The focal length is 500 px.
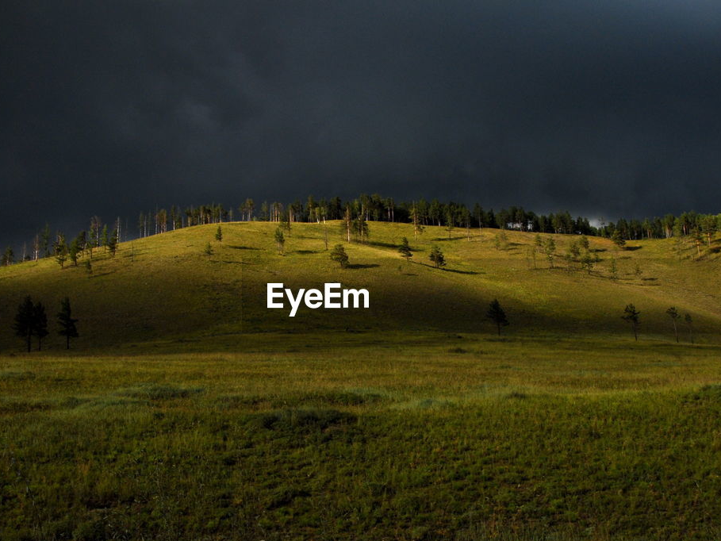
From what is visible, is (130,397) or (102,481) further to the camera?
(130,397)

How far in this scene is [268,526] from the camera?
11.5 meters

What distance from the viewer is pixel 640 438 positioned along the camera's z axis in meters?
16.4

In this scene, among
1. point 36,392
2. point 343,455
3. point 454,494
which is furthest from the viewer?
point 36,392

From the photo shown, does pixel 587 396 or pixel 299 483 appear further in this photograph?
pixel 587 396

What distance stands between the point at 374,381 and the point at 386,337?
39659 mm

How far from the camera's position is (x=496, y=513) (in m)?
11.9

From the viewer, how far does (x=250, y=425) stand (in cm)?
1809

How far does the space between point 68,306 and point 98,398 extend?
66.2 m

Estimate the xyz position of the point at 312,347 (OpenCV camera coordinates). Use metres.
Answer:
(-5.81, 9.81, 63.19)

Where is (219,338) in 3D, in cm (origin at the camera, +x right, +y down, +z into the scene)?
(-2039, 1017, 7454)

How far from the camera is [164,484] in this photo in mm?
13207

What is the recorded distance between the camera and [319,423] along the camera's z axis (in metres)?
18.2

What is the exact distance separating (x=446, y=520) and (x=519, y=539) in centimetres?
193

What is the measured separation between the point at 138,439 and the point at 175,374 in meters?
21.2

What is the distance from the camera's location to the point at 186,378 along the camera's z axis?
3509 cm

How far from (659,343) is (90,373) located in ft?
242

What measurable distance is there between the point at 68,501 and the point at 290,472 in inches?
212

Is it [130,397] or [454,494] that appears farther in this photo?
[130,397]

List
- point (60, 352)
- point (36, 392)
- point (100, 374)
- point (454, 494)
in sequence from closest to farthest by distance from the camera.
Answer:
1. point (454, 494)
2. point (36, 392)
3. point (100, 374)
4. point (60, 352)

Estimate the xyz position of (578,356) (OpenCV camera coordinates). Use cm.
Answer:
(2430, 969, 5385)

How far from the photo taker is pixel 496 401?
22541 mm

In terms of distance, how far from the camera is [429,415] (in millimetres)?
19789
